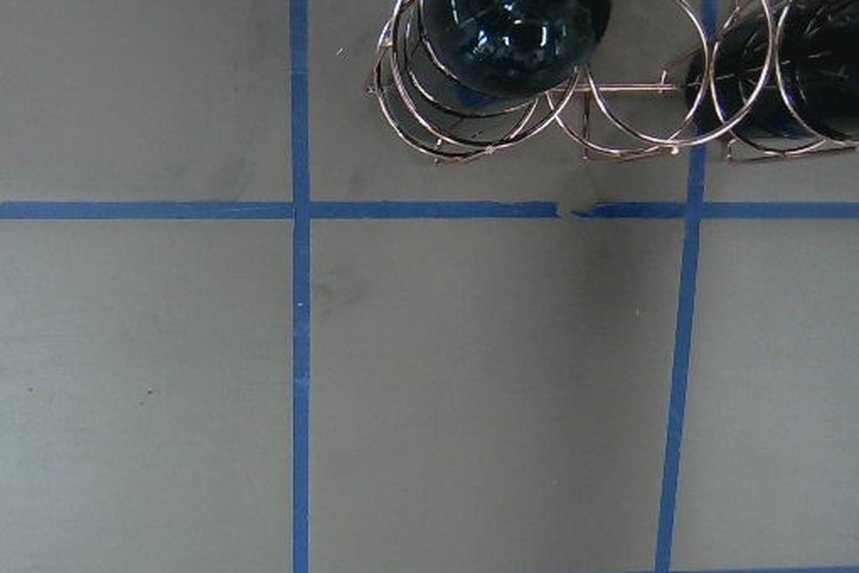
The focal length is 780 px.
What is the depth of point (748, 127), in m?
0.400
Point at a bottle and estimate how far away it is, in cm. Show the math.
Position in the image: (512, 29)
Edges: (423, 37), (600, 37)
Span in pixels = 600 - 423 = 177 px
Real span ≈ 6.6 cm
Depth = focal length * real span / span in pixels = 780 * 6.6 / 177 = 29.1 cm
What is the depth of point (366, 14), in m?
0.441
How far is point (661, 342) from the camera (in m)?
0.486
